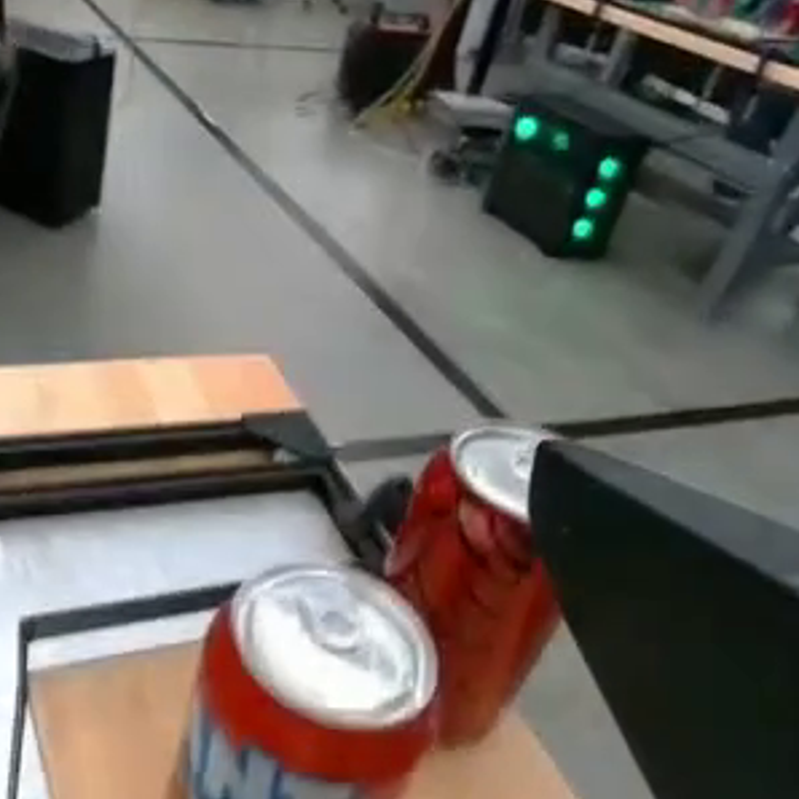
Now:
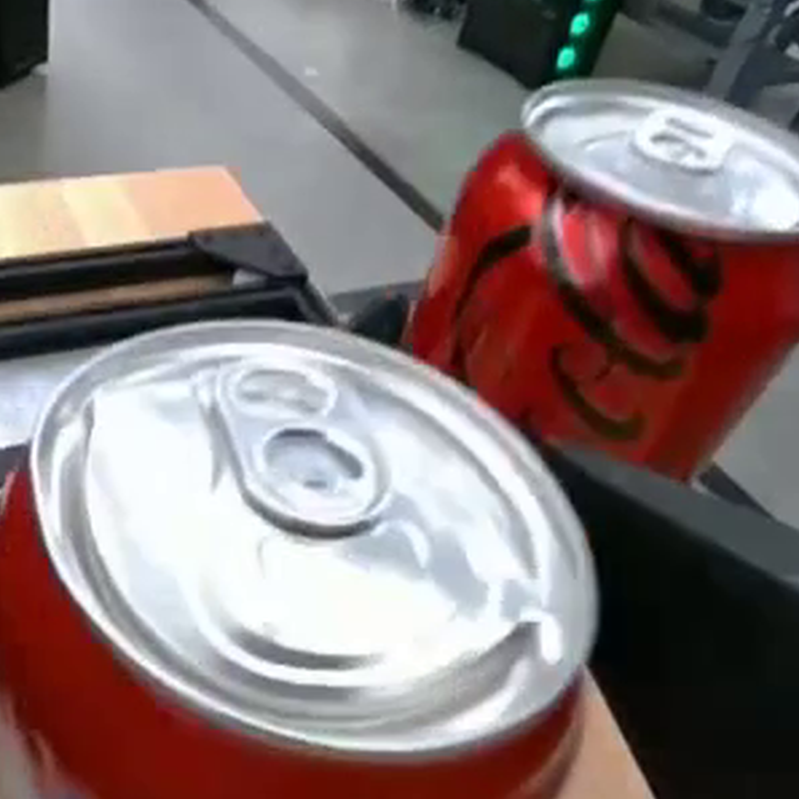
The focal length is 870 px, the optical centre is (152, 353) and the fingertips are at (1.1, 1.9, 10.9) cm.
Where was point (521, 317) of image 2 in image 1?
[447, 553]
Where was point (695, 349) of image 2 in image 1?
[529, 578]
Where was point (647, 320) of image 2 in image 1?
[504, 563]
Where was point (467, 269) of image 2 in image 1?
[421, 530]
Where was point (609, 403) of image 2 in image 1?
[489, 599]
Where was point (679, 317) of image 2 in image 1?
[519, 563]
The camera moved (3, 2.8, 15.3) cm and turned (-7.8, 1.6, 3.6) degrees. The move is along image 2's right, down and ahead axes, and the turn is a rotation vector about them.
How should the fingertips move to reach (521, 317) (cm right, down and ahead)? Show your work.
Match in image 1: (447, 553)
Lens distortion: small
Without the rotation = (447, 553) rotated by (7.8, -1.6, -3.6) degrees = (422, 413)
Parallax in x = 422 - 521 = -99 px
Pixels from centre = 422 - 152 = 270 px
Depth = (focal length * move right - pixels from centre * move ahead) / parallax = (870 * 3 - 270 * 15.3) / (-99) = (2610 - 4131) / (-99) = -1521 / (-99) = 15.4 cm
Right of the camera = (x - centre x) * depth / focal length = (521 - 152) * 15.4 / 870 = 6.5 cm
Down from the camera = (y - centre y) * depth / focal length = (317 - 353) * 15.4 / 870 = -0.6 cm
From the fingertips = (right, down, depth) - fingertips = (6.5, -0.6, 15.4) - (1.1, 1.9, 10.9) = (5.4, -2.5, 4.5) cm
Between the fingers? no
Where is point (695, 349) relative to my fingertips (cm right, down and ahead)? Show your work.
Match in image 1: (529, 578)
Lens distortion: small
Without the rotation = (529, 578) rotated by (7.8, -1.6, -3.6) degrees = (501, 431)
Parallax in x = 501 - 695 = -194 px
Pixels from centre = 501 - 152 = 349 px
Depth = (focal length * move right - pixels from centre * move ahead) / parallax = (870 * 3 - 349 * 15.3) / (-194) = (2610 - 5339.7) / (-194) = -2729.7 / (-194) = 14.1 cm
Right of the camera = (x - centre x) * depth / focal length = (695 - 152) * 14.1 / 870 = 8.8 cm
Down from the camera = (y - centre y) * depth / focal length = (349 - 353) * 14.1 / 870 = -0.1 cm
From the fingertips = (right, down, depth) - fingertips = (8.8, -0.1, 14.1) - (1.1, 1.9, 10.9) = (7.7, -2.0, 3.2) cm
Between the fingers? no
